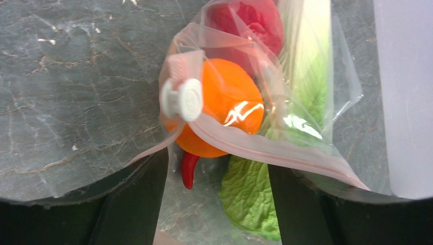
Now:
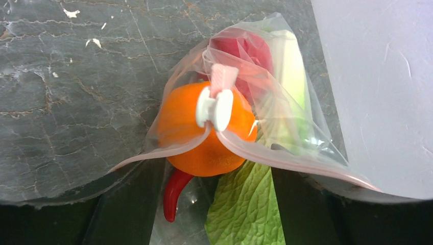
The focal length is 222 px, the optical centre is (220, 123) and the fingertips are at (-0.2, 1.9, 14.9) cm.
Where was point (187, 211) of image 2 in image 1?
[206, 177]
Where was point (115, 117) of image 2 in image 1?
[149, 71]
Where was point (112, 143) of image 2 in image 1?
[146, 95]
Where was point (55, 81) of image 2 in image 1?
[98, 36]
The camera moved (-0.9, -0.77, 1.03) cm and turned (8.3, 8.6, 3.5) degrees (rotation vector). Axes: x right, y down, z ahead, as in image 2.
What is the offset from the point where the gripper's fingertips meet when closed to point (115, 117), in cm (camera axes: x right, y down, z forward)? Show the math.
In image 1: (149, 71)
Lens distortion: small
With the camera's turn undone = (149, 71) rotated by (-8.3, -8.6, -3.5) degrees = (110, 108)
Shift in y = 108 - 117 = -9 px, too small to triangulate
Depth ≈ 17.2 cm
Right of the camera = (x - centre x) * depth / focal length = (115 - 220) * 17.2 / 222 = -8.1 cm
Down from the camera = (y - centre y) * depth / focal length = (117 - 123) * 17.2 / 222 = -0.5 cm
From the fingertips = (right, down, depth) - fingertips = (-8.1, -0.5, 17.2) - (-0.2, 1.9, 14.9) = (-7.9, -2.4, 2.3) cm
Is that point where the fingertips would close? no
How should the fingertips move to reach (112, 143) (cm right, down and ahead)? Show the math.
In image 1: (146, 95)
Lens distortion: small
With the camera's turn undone = (146, 95) rotated by (-8.3, -8.6, -3.5) degrees = (107, 132)
Shift in y = 132 - 143 = -11 px
Pixels from centre = 132 - 123 = 9 px
Depth = (focal length * move down - pixels from centre * move ahead) / shift = (222 * (-0.77) - 9 * 1.03) / (-11) = (-170.94 - 9.27) / (-11) = -180.21 / (-11) = 16.4 cm
Right of the camera = (x - centre x) * depth / focal length = (112 - 220) * 16.4 / 222 = -8.0 cm
Down from the camera = (y - centre y) * depth / focal length = (143 - 123) * 16.4 / 222 = 1.5 cm
From the fingertips = (right, down, depth) - fingertips = (-8.0, 1.5, 16.4) - (-0.2, 1.9, 14.9) = (-7.8, -0.4, 1.5) cm
Is that point where the fingertips would close? no
